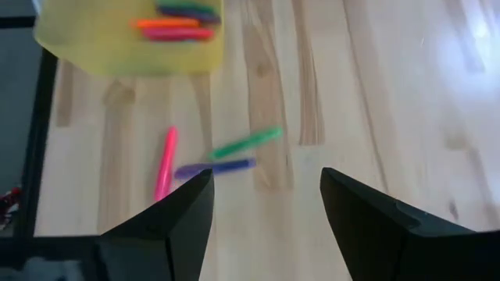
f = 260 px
From the jaws, how far left or right is the yellow bin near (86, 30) in centimetres? Roughly is fine. Reply in plain English.
It's 21 centimeters to the left.
From the jaws, how far left or right is the pink marker near (164, 180) in centimetres? Roughly is fine. Reply in plain English.
It's 10 centimeters to the left.
From the jaws, how far left or right is the orange stick in centimetres? Roughly is fine. Reply in plain English.
It's 11 centimeters to the left.
From the jaws, how far left or right is the purple marker near (231, 167) in centimetres? Roughly is fine. Reply in plain English.
It's 3 centimeters to the left.
